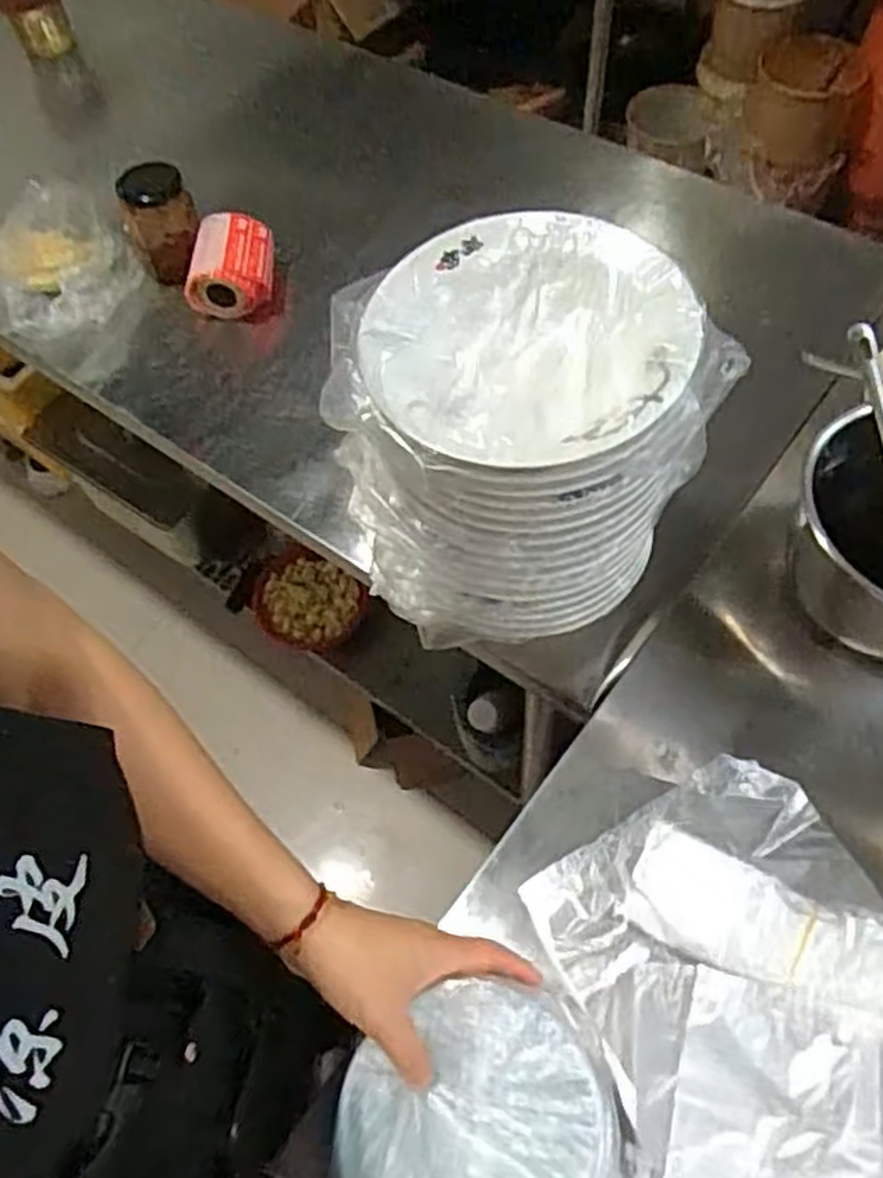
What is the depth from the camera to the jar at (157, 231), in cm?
89.2
